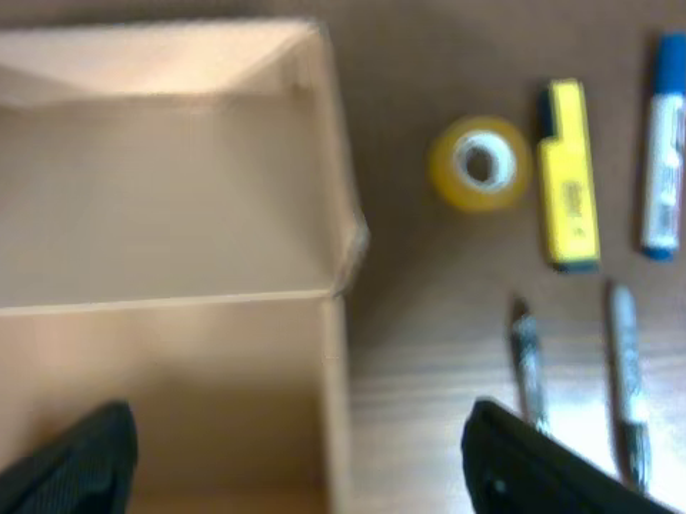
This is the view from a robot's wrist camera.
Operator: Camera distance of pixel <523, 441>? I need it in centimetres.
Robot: 7.5 centimetres
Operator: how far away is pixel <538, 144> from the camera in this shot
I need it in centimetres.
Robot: 30.8 centimetres
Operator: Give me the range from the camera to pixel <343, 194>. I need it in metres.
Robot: 0.201 metres
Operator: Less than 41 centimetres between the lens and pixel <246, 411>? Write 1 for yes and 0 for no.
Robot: 1
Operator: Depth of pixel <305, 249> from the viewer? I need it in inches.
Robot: 8.1 inches
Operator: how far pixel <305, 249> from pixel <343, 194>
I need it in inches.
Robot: 1.1 inches
